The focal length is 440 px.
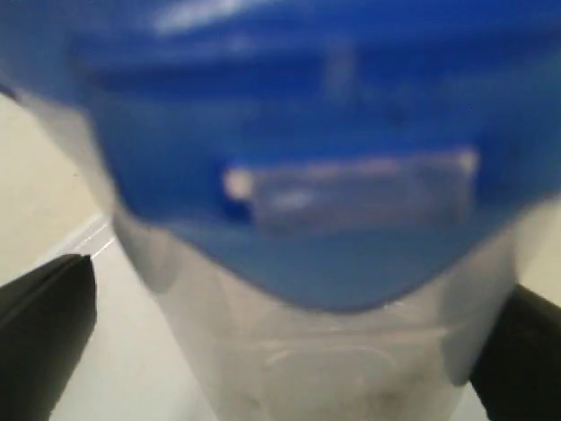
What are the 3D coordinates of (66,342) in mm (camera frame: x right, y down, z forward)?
(-43, 27, 91)

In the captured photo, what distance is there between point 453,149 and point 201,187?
6.26 inches

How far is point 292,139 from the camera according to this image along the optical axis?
279 millimetres

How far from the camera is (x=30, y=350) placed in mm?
79

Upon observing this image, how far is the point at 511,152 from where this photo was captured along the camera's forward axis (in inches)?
11.04

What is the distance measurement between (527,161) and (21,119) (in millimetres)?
384

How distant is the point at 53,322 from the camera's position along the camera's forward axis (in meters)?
0.086

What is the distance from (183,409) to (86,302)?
4.04 inches

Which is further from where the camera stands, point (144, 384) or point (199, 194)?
point (199, 194)

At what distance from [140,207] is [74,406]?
11.7cm

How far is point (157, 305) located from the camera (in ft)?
0.729

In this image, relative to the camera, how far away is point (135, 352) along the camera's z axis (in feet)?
0.670

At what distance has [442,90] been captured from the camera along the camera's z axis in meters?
0.279

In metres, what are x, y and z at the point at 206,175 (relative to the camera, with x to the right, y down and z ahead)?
(-0.046, -0.022, 0.273)

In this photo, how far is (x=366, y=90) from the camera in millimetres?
281

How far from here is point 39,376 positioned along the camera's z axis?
0.267ft

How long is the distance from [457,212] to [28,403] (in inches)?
9.57

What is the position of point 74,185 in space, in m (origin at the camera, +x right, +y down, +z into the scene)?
(-0.138, -0.017, 0.297)

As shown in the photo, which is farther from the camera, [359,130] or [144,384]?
[359,130]

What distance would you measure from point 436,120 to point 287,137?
0.312ft
